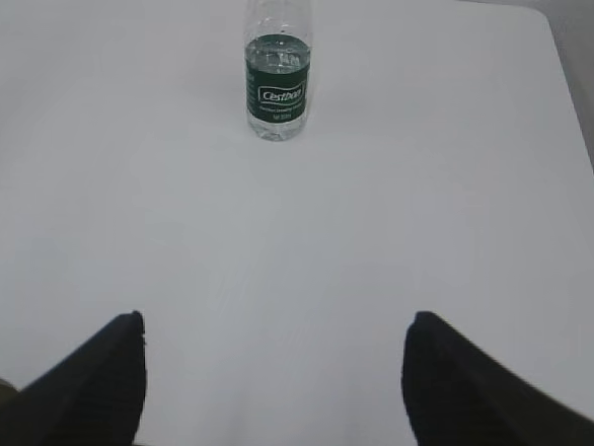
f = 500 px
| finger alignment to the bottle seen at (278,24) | Right: 1 cm and up: 5 cm |
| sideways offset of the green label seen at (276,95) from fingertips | Right: 1 cm |
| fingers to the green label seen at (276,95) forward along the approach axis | 35 cm |
